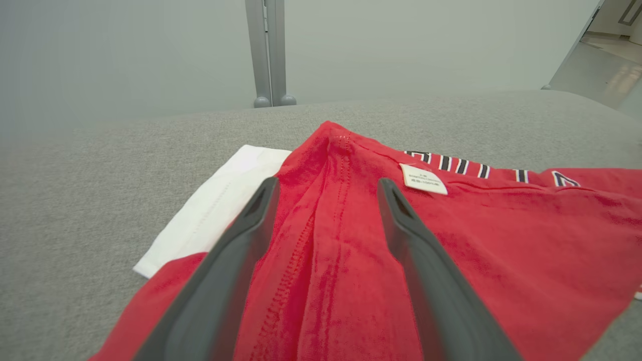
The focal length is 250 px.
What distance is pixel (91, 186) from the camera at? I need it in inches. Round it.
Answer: Depth: 7 in.
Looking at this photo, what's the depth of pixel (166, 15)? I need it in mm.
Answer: Somewhere near 447 mm.
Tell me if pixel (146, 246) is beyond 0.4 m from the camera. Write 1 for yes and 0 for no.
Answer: 0
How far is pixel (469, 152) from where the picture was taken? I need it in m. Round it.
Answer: Roughly 0.25 m from the viewpoint.
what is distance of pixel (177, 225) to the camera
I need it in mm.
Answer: Maybe 151 mm.
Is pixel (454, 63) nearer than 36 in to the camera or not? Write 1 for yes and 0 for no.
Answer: 1
